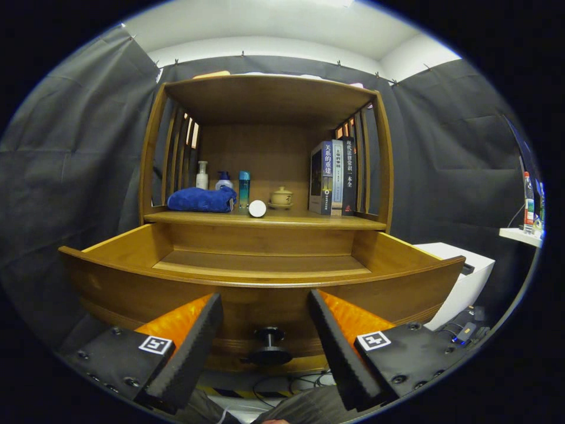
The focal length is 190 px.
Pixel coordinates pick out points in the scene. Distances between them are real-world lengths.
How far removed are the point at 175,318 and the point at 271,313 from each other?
8.3 centimetres

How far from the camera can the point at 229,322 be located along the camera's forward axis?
0.462 feet

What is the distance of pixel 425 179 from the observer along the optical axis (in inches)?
45.10

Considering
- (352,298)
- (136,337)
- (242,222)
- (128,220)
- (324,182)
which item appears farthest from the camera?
(128,220)

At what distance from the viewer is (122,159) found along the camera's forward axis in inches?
29.18

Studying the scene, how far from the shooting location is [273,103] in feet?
1.747

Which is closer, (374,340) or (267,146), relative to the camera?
(374,340)

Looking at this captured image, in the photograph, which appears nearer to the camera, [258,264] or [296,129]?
[258,264]

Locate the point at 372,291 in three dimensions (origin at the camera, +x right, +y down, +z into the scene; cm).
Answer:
(8.8, 8.5, 15.6)

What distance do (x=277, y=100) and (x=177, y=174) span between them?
0.426 meters

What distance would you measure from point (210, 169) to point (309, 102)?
19.02 inches

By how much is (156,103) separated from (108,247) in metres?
0.433

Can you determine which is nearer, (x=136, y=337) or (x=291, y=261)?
(x=136, y=337)

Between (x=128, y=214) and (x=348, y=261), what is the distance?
1085 millimetres

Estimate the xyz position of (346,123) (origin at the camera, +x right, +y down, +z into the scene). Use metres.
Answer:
(0.245, -0.375, 0.617)

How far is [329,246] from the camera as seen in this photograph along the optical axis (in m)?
0.543

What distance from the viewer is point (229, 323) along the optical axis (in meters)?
0.141

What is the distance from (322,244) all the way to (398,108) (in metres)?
1.422

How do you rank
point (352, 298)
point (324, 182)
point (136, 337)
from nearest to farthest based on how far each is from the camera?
point (136, 337) → point (352, 298) → point (324, 182)

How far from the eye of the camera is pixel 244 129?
0.716 m

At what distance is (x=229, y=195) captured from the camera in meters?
0.543

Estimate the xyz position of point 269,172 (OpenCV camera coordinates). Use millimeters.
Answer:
(-51, -182, 752)

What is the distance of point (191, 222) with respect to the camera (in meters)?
0.373
